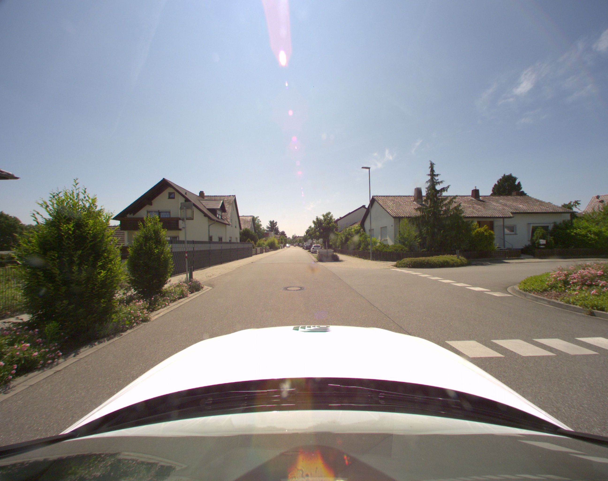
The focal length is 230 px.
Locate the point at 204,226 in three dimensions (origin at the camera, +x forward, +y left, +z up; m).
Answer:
(23.90, 10.94, 1.32)

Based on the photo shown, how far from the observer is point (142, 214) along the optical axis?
24.5 m

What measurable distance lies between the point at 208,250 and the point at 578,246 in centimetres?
3264

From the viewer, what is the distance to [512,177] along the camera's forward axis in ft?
217

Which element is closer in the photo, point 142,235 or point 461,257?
point 142,235

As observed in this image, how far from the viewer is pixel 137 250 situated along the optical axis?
6.30 m

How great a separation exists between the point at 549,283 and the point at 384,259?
1200 centimetres

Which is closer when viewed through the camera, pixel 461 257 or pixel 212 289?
pixel 212 289

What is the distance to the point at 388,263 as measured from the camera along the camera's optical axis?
1712 cm

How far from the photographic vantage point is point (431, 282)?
8918 mm

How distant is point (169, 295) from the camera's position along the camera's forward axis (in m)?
6.63

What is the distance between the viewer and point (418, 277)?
1041 centimetres

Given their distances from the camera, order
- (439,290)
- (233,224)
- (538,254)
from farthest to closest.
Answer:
(233,224)
(538,254)
(439,290)

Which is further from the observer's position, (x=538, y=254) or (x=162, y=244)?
(x=538, y=254)

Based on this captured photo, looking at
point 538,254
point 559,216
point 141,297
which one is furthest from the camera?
point 559,216

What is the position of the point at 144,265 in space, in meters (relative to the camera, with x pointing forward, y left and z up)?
(6.31, 4.55, -0.73)

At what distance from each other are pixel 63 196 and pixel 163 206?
23.8 metres

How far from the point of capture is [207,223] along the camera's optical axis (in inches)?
954

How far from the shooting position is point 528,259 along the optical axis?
18740mm

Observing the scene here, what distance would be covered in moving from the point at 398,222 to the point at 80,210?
2163cm

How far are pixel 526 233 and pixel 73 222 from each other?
3281cm

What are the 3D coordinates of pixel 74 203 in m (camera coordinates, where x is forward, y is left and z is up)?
(4.19, 4.31, 0.65)

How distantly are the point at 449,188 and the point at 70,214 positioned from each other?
21.6 m
